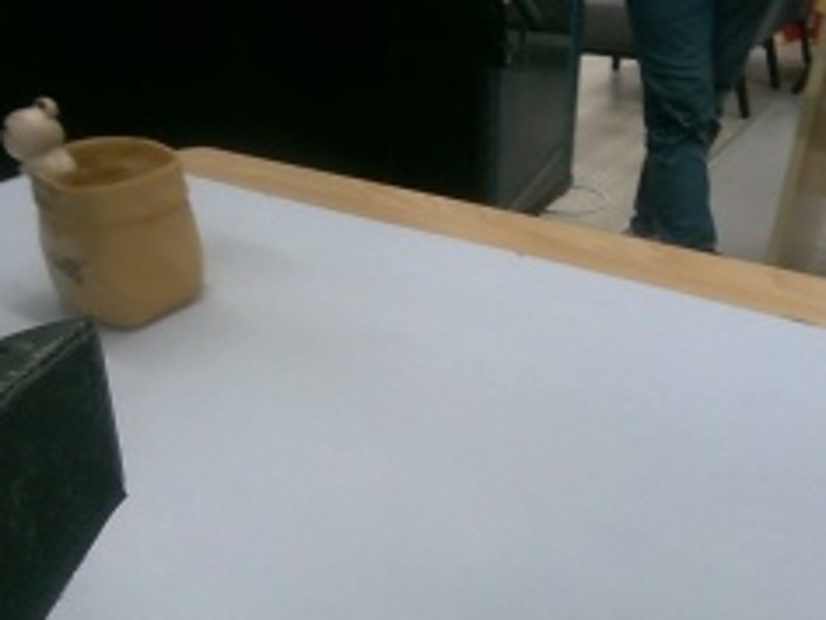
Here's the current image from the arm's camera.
breadth of the small tan pot: 0.076m
